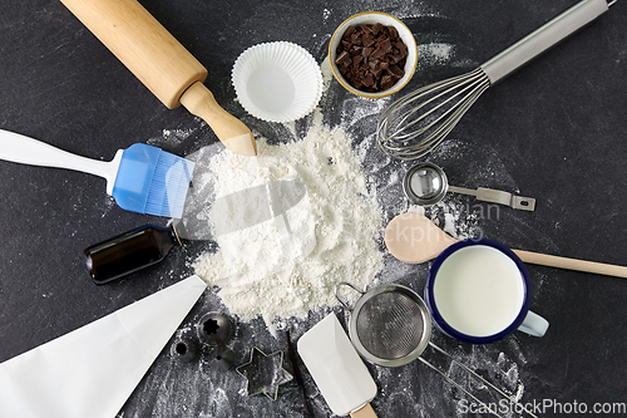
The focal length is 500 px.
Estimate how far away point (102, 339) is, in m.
0.408
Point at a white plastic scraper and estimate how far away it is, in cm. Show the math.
Position in the image: (337, 369)
Endpoints: (315, 325), (364, 417)
Span in pixels = sqrt((364 - 315)^2 + (417 - 325)^2) = 104 px
Real span ≈ 8.3 cm
Depth = focal length * real span / span in pixels = 500 * 8.3 / 104 = 39.9 cm
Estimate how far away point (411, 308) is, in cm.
39.8
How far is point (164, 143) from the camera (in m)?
0.418
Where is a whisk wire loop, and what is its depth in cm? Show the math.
Position in the image: (428, 114)
Endpoints: (379, 148), (485, 74)
Span in pixels = sqrt((485 - 379)^2 + (148 - 74)^2) = 129 px
Real span ≈ 10.8 cm
Depth = focal length * real span / span in pixels = 500 * 10.8 / 129 = 41.9 cm
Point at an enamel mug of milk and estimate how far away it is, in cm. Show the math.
Position in the image: (480, 293)
Endpoints: (432, 265), (546, 330)
Span in pixels = sqrt((546 - 432)^2 + (330 - 265)^2) = 131 px
Real span ≈ 9.9 cm
Depth = focal length * real span / span in pixels = 500 * 9.9 / 131 = 37.8 cm
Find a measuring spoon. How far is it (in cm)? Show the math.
Position in the image: (438, 186)
Endpoints: (403, 180), (534, 205)
Span in pixels = sqrt((534 - 403)^2 + (205 - 180)^2) = 133 px
Real span ≈ 11.1 cm
Depth = focal length * real span / span in pixels = 500 * 11.1 / 133 = 41.7 cm
